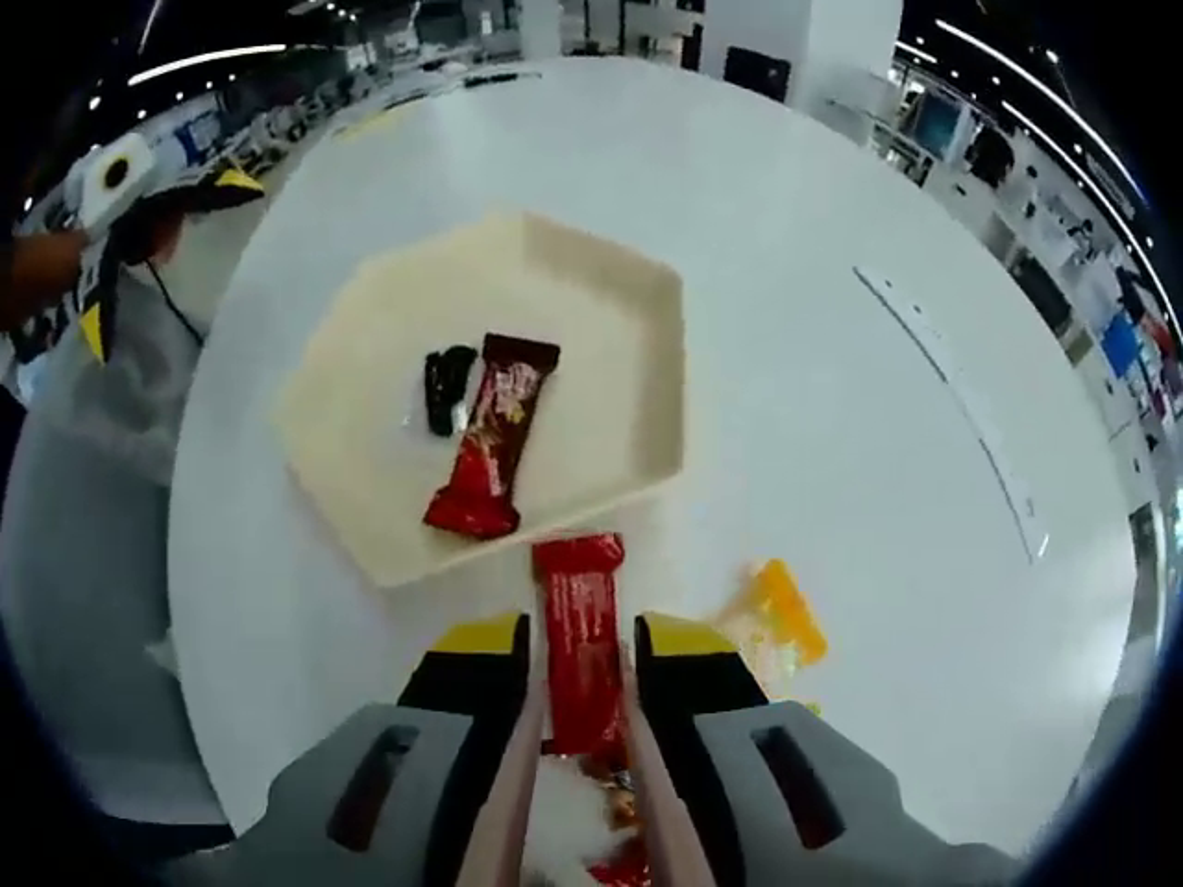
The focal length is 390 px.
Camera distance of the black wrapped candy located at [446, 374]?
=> From the look of it, the black wrapped candy located at [446, 374] is 18.2 centimetres from the camera.
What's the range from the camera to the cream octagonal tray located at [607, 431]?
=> Along the camera's viewing axis, the cream octagonal tray located at [607, 431] is 17.4 centimetres out.
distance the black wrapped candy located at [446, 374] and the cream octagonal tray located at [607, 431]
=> The cream octagonal tray located at [607, 431] lies at a distance from the black wrapped candy located at [446, 374] of about 8.3 centimetres.
